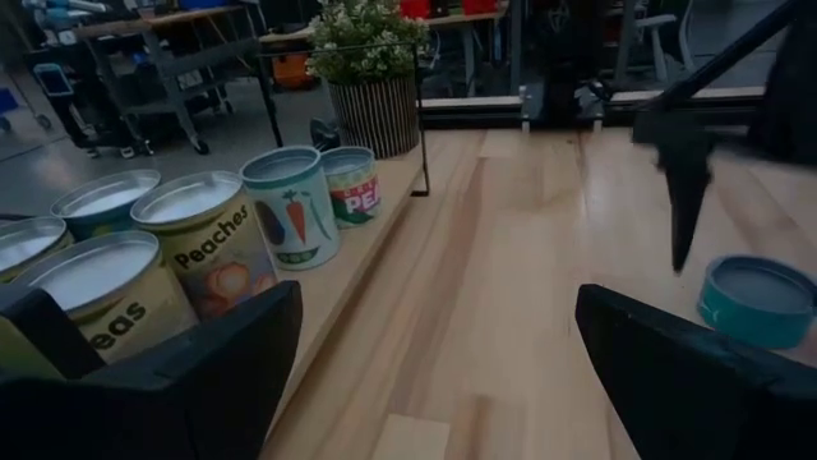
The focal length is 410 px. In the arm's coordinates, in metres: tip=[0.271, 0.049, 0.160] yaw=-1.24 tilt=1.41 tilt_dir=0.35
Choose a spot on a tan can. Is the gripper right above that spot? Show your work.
Tan can: pixel (35, 237)
Going straight down, the gripper lands: below the image
Error right in the image: about -0.230 m
Error up in the image: about 0.118 m
Image right, in the arm's axes = (cos(yaw), sin(yaw)) = (cos(-1.24), sin(-1.24)) = (0.325, -0.946)
Image up, in the arm's axes = (-sin(yaw), cos(yaw)) = (0.946, 0.325)
Move = error right * image right + error up * image up = -0.230 * (0.325, -0.946) + 0.118 * (0.946, 0.325) = (0.037, 0.256) m
Target = tip + move = (0.271, 0.049) + (0.037, 0.256) = (0.308, 0.305) m
Distance to move = sqrt(0.037^2 + 0.256^2) = 0.259 m
Lined up (within 0.02 m)? 0.259 >= 0.02, so no
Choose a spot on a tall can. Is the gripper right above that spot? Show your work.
Tall can: pixel (347, 161)
Going straight down, the gripper lands: below the image
Error right in the image: about -0.078 m
Error up in the image: about 0.294 m
Image right, in the arm's axes = (cos(yaw), sin(yaw)) = (cos(-1.24), sin(-1.24)) = (0.325, -0.946)
Image up, in the arm's axes = (-sin(yaw), cos(yaw)) = (0.946, 0.325)
Move = error right * image right + error up * image up = -0.078 * (0.325, -0.946) + 0.294 * (0.946, 0.325) = (0.253, 0.169) m
Target = tip + move = (0.271, 0.049) + (0.253, 0.169) = (0.524, 0.218) m
Distance to move = sqrt(0.253^2 + 0.169^2) = 0.304 m
Lined up (within 0.02 m)? 0.304 >= 0.02, so no
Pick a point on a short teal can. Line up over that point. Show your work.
Short teal can: pixel (92, 208)
Going straight down, the gripper lands: below the image
Error right in the image: about -0.217 m
Error up in the image: about 0.148 m
Image right, in the arm's axes = (cos(yaw), sin(yaw)) = (cos(-1.24), sin(-1.24)) = (0.325, -0.946)
Image up, in the arm's axes = (-sin(yaw), cos(yaw)) = (0.946, 0.325)
Move = error right * image right + error up * image up = -0.217 * (0.325, -0.946) + 0.148 * (0.946, 0.325) = (0.069, 0.253) m
Target = tip + move = (0.271, 0.049) + (0.069, 0.253) = (0.340, 0.302) m
Distance to move = sqrt(0.069^2 + 0.253^2) = 0.262 m
Lined up before moving (within 0.02 m)? 0.262 >= 0.02, so no
